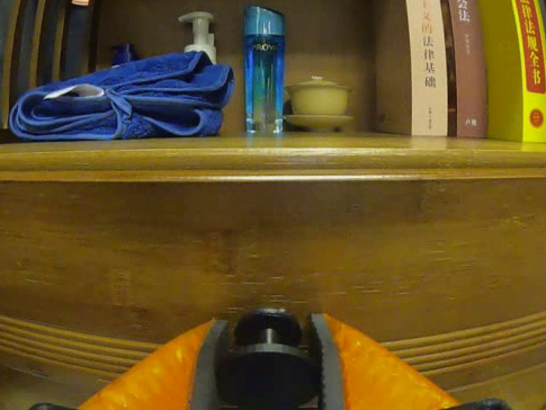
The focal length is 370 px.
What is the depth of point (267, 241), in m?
0.154
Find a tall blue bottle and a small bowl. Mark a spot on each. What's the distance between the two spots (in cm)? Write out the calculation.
Tall blue bottle: pixel (262, 19), depth ≈ 43.1 cm
Small bowl: pixel (318, 96), depth ≈ 43.1 cm
Difference in the image plane ≈ 13.8 cm
Depth difference = 43.1 - 43.1 = 0.0 cm
Distance = sqrt(difference in the image plane^2 + depth difference^2) = sqrt(13.8^2 + 0.0^2) = 13.8 cm
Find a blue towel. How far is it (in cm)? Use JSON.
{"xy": [158, 96], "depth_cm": 26.7}
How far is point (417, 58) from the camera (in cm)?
33.6
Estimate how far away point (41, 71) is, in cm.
36.8
